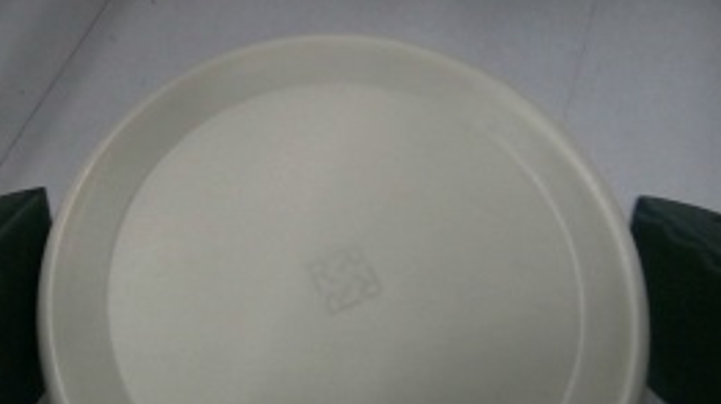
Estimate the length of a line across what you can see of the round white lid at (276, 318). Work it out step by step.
Physical size ≈ 7.5 cm
Opposite edges: (42, 318), (645, 318)
Size in pixels = 645 − 42 = 603 px
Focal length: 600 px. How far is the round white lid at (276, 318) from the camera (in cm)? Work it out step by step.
Distance = focal length × physical size / size in pixels = 600 × 7.5 / 603 = 7.5 cm
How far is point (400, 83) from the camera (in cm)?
8.7
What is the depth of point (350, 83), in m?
0.087
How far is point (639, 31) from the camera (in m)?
0.125
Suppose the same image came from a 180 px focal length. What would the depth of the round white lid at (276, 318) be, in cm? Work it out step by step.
Distance = focal length × physical size / size in pixels = 180 × 7.5 / 603 = 2.2 cm
